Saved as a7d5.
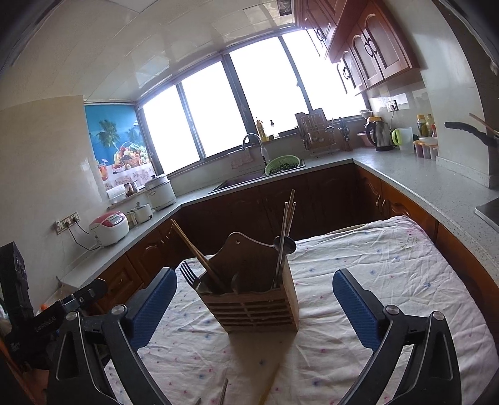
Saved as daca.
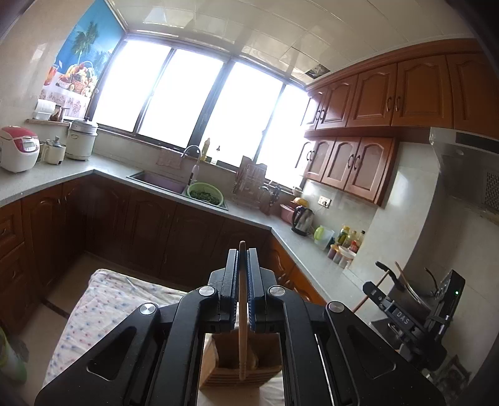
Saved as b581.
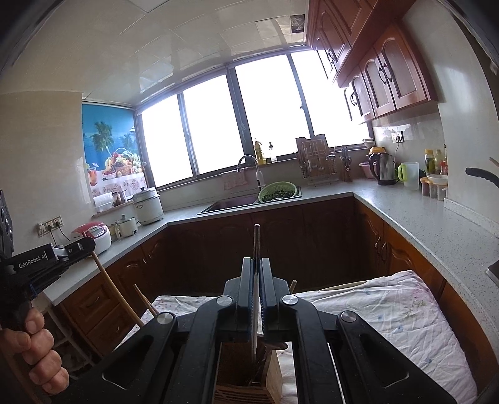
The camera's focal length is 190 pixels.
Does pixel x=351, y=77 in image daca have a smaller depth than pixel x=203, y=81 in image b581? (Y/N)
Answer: Y
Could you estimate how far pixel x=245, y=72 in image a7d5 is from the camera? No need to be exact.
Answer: 1.8 meters
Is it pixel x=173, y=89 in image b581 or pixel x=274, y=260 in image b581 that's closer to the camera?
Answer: Pixel x=274, y=260 in image b581
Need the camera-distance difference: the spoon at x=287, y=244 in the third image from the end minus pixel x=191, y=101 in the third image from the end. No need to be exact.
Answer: -1.8 meters
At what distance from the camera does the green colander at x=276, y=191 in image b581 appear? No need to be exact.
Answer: 1.6 meters
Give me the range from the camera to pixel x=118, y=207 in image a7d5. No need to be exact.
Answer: 1.5 meters
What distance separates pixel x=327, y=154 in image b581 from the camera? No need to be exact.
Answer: 1.5 meters
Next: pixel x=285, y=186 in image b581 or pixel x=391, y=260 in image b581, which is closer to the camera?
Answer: Pixel x=391, y=260 in image b581
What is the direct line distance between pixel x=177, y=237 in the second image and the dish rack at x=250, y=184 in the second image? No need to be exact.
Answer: 0.8 meters
